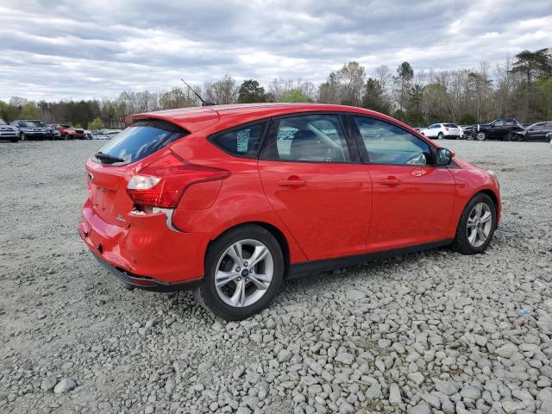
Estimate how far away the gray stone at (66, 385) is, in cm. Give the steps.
Endpoints: (53, 391), (75, 383)
True size: about 14.3 cm
Apparent size = sqrt((75 - 53)^2 + (391 - 383)^2) = 23 px
Focal length: about 450 px
Depth = focal length * true size / apparent size = 450 * 14.3 / 23 = 279.8 cm
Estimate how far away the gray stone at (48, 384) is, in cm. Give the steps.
Endpoints: (41, 382), (57, 382)
True size: about 9.8 cm
Apparent size = 57 - 41 = 16 px
Depth = focal length * true size / apparent size = 450 * 9.8 / 16 = 275.6 cm
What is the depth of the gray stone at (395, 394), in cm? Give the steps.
Endpoints: (392, 383), (396, 405)
True size: about 12.9 cm
Apparent size = sqrt((396 - 392)^2 + (405 - 383)^2) = 22 px
Depth = focal length * true size / apparent size = 450 * 12.9 / 22 = 263.9 cm
